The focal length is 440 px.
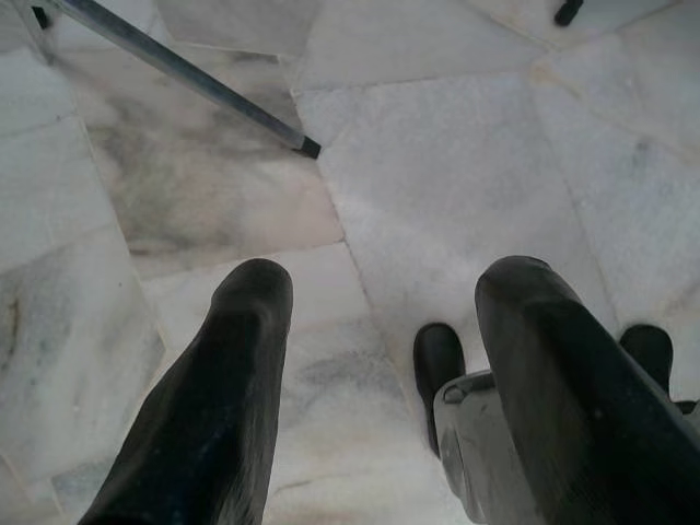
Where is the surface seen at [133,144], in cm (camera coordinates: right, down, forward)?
(-30.8, -16.6, 60.9)

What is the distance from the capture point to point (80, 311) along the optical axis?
610 mm

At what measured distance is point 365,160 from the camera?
23.89 inches

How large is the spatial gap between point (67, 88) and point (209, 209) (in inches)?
10.64

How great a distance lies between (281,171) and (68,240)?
31.9 cm

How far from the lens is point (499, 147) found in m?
0.605

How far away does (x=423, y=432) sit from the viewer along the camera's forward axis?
594mm

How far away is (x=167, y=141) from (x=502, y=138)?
46.7 centimetres

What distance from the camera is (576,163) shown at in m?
0.602

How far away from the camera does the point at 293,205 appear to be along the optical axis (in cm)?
60.6

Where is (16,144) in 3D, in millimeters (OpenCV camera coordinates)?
(-480, -168, 614)

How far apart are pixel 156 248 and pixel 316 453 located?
360 millimetres

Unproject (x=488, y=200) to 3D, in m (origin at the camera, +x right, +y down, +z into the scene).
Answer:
(0.188, -0.086, 0.605)

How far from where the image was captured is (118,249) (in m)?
0.609

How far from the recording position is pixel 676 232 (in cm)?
59.5

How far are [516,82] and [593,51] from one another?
114mm

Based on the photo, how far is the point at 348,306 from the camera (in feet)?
1.974

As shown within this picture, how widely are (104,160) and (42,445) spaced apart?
0.416 m
